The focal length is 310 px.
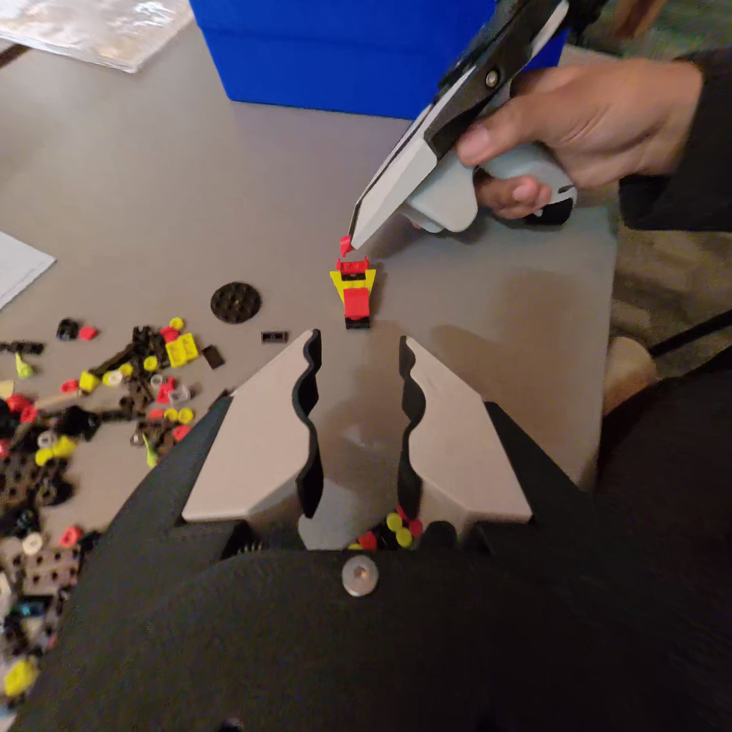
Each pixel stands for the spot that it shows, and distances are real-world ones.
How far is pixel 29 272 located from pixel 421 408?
28.4cm

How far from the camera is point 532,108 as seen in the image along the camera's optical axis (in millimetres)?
156

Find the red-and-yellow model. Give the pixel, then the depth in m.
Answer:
(353, 292), 0.196 m

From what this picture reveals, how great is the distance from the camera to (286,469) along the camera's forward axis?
0.235ft

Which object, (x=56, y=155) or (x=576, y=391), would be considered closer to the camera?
(x=576, y=391)

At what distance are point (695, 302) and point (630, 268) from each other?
0.810 feet

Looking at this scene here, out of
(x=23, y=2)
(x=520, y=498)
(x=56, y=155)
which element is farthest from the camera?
(x=23, y=2)

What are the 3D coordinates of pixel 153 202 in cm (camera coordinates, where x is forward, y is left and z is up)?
(24.1, 16.7, 12.8)

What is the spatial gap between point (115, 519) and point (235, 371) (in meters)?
0.137

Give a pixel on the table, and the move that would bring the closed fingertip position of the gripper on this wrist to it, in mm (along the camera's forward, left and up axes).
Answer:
[158, 198], offset (90, 164, 118)

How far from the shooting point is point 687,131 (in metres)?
0.167

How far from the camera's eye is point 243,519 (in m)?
0.062

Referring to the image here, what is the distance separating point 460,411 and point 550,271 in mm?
204

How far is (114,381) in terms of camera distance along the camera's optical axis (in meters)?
0.183

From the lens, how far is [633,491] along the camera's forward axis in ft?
0.492

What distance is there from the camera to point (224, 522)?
0.202ft

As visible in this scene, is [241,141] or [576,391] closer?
[576,391]

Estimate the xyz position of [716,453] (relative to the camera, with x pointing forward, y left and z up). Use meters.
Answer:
(0.150, -0.171, -0.043)

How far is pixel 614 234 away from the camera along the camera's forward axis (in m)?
0.252
